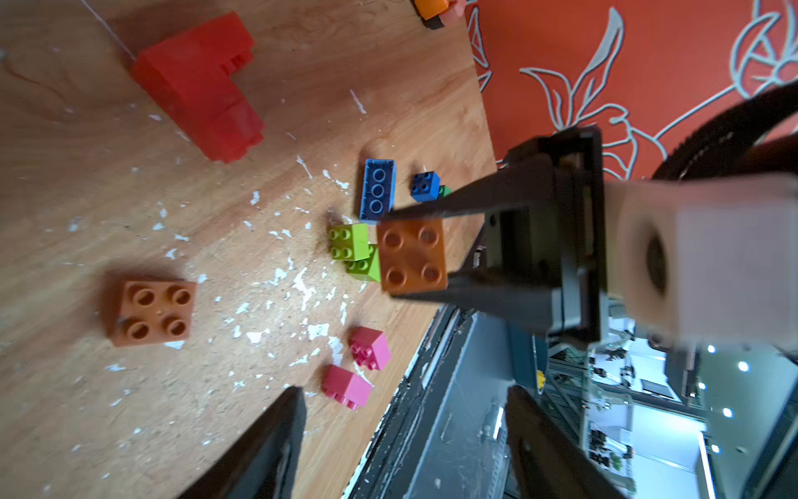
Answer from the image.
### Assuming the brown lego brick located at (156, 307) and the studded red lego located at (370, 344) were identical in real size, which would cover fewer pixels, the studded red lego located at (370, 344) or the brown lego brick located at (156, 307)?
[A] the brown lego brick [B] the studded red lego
[B] the studded red lego

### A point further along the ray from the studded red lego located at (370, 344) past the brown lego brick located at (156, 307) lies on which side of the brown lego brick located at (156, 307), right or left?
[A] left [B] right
[A] left

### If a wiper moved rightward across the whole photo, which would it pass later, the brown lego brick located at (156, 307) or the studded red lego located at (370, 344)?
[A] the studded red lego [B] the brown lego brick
[A] the studded red lego

